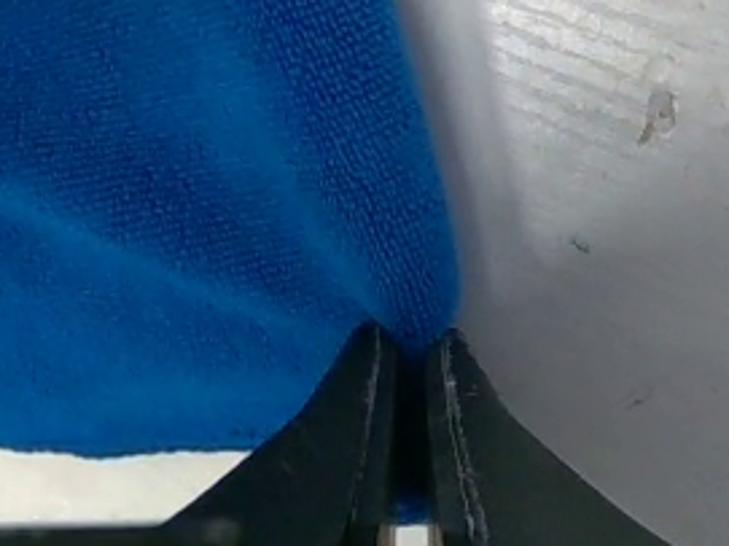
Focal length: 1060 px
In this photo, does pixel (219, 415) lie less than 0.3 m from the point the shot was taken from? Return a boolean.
true
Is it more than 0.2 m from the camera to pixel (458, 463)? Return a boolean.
false
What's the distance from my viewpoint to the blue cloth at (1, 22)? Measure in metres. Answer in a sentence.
The depth is 0.163 m.
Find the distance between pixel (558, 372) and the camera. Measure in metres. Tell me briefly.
0.141 m, roughly.
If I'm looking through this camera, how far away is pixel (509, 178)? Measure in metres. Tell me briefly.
0.134 m from the camera.
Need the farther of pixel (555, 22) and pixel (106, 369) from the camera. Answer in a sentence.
That's pixel (106, 369).
